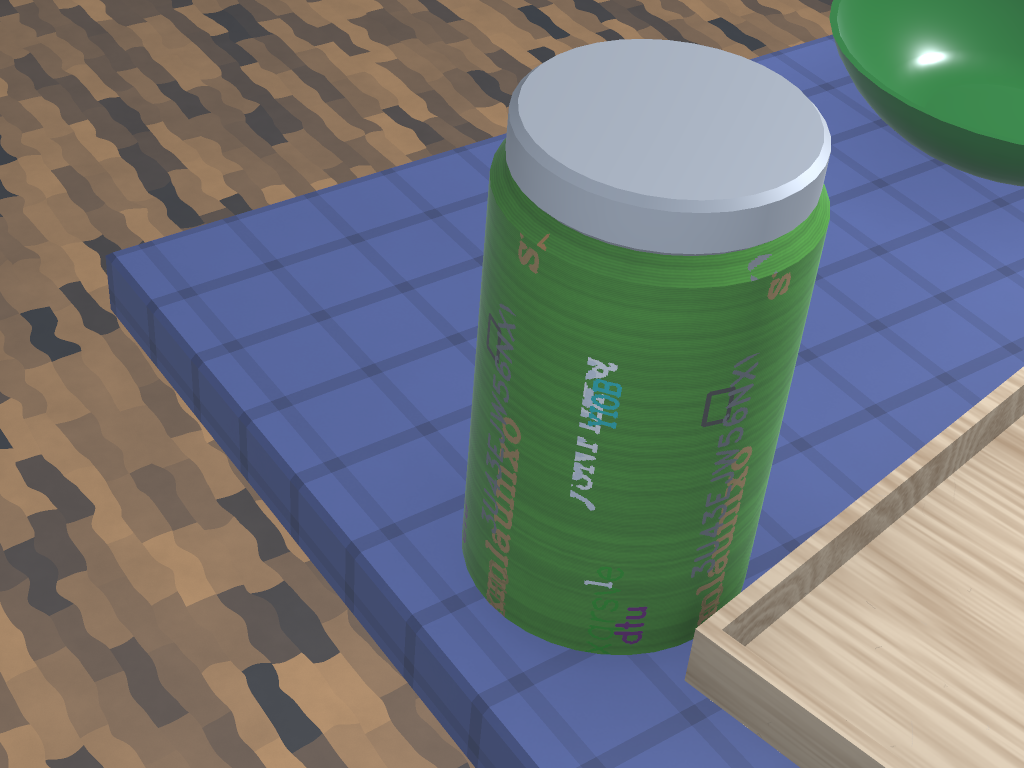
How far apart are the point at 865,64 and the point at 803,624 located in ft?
1.01

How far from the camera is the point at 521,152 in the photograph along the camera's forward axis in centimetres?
38.3

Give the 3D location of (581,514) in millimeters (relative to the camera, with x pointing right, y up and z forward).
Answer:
(18, -33, 423)

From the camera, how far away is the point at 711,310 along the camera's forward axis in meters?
0.38

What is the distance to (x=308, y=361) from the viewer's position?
0.55m

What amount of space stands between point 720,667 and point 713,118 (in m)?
0.14

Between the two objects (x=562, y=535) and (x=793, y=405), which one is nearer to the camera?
(x=562, y=535)

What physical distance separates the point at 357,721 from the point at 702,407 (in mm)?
978

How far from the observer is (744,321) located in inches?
15.20

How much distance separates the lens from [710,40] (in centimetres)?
223.5

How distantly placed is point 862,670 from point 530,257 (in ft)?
0.52

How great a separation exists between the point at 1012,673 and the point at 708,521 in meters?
0.10

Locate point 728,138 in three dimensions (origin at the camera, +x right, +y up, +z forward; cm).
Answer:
(5.0, 5.7, 38.7)

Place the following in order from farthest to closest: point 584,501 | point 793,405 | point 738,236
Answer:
point 793,405
point 584,501
point 738,236

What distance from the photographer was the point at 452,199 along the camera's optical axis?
24.71 inches

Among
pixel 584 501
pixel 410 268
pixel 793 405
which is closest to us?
pixel 584 501

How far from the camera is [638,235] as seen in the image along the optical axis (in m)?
0.37

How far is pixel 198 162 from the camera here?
6.302 feet

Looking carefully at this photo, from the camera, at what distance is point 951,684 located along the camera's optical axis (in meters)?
0.46

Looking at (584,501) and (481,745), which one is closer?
(584,501)

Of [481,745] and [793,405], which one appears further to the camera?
[793,405]

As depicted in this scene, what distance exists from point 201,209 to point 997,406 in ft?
4.70

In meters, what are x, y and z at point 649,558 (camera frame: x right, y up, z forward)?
(0.035, -0.045, 0.431)
